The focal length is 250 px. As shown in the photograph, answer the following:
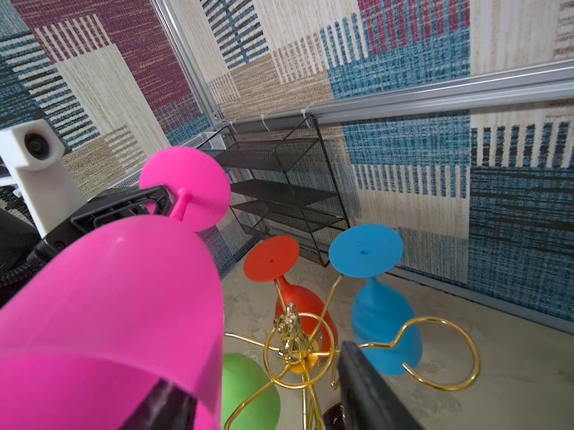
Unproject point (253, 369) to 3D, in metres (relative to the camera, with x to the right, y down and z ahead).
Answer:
(-0.044, 0.184, 0.322)

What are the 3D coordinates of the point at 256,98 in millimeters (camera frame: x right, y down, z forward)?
(-79, -273, 634)

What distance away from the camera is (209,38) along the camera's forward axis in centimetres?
61.3

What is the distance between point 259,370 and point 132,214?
0.25m

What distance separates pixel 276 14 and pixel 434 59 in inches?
11.21

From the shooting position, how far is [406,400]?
0.43 metres

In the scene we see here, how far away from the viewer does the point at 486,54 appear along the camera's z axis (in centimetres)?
33.4

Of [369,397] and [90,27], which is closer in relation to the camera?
[369,397]

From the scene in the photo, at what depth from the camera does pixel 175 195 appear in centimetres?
21.0

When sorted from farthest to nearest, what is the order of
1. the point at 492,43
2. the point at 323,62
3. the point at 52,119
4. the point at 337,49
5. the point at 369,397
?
the point at 52,119, the point at 323,62, the point at 337,49, the point at 492,43, the point at 369,397

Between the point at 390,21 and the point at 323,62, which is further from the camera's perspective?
the point at 323,62

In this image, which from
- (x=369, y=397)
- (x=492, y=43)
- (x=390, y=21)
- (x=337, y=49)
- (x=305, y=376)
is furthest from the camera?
(x=337, y=49)

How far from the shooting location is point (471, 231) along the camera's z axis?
49.0cm

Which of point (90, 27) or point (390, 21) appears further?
point (90, 27)

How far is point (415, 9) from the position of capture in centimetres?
34.7

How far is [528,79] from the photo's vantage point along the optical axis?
0.942 ft

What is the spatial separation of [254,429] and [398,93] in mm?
452

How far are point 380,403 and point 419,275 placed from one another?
2.011 ft

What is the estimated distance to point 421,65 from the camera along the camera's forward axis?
1.254ft

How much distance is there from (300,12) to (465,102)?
0.30 m

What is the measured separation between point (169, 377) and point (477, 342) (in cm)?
55.4

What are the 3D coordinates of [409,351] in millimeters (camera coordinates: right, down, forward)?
(144, 151, 313)

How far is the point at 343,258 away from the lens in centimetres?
28.1
